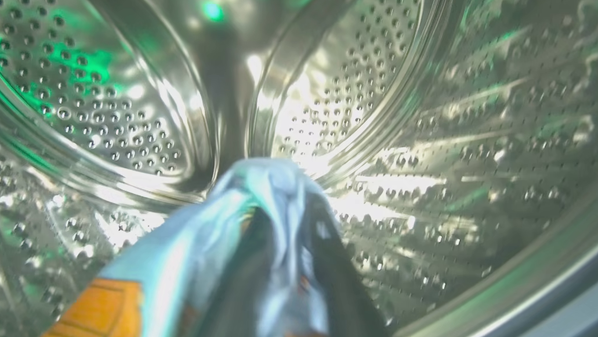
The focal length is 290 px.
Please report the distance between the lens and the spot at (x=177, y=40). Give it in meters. 0.270 m
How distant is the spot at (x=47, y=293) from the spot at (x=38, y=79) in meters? 0.209 m
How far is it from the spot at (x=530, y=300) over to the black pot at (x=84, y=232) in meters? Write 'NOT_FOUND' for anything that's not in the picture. NOT_FOUND
